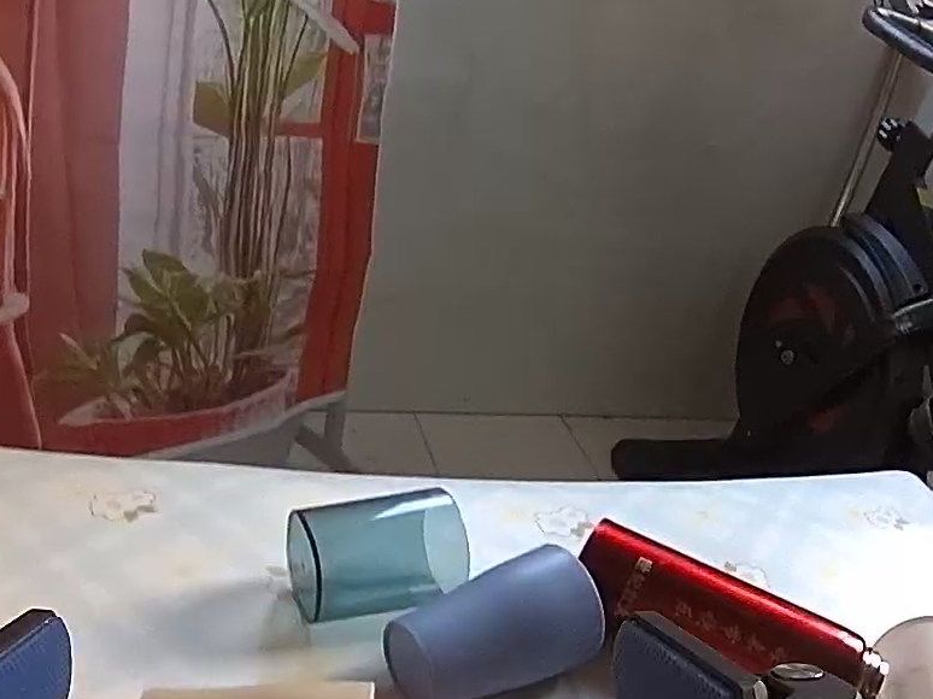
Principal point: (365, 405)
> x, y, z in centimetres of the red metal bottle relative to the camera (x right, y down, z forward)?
22.1, 11.9, 47.9
